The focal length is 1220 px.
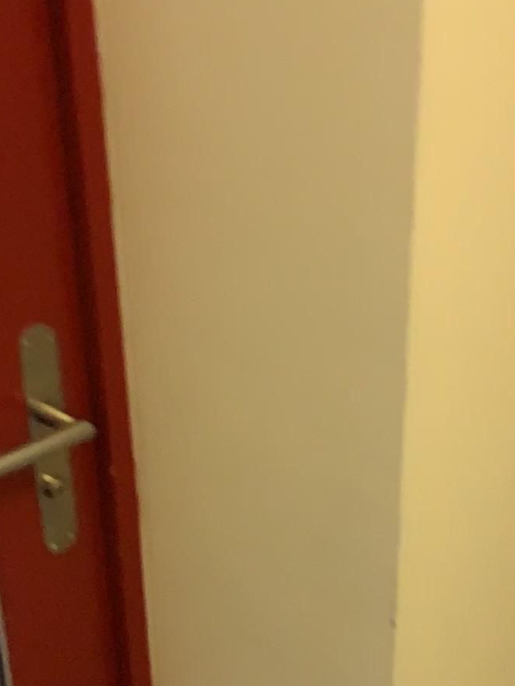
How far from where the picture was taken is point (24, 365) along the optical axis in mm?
1058

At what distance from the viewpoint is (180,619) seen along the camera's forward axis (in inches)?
46.2

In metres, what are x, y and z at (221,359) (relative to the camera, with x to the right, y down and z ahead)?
(-0.03, 0.01, 1.00)

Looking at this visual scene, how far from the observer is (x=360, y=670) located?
1.00m

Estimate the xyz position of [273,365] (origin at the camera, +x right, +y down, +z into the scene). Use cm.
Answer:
(1, 2, 95)

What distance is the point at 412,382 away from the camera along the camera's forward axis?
88 cm

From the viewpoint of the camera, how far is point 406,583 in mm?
965

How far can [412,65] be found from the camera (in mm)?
772

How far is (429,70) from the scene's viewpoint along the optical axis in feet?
2.55

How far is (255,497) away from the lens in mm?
1021

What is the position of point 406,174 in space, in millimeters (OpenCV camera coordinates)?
(97, -110, 806)

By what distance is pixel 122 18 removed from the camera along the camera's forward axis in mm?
955
